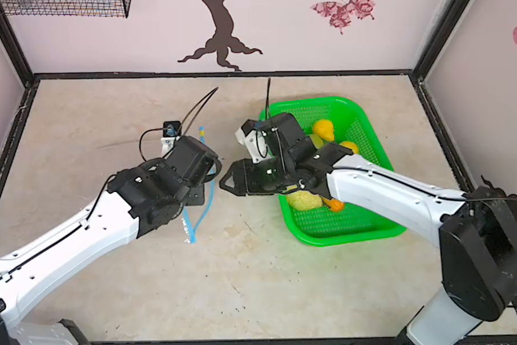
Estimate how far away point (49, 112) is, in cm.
116.3
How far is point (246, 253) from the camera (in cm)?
90.6
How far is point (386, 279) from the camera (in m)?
0.86
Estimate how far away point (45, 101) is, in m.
1.20
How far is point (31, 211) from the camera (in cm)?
96.5
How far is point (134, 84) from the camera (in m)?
1.23
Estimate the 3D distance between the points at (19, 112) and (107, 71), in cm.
28.3
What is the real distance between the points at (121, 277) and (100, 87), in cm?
56.3
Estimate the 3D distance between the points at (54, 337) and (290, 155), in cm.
44.8
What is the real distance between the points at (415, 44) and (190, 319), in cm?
98.0
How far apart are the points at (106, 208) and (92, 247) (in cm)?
5.1
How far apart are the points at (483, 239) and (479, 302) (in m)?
0.08
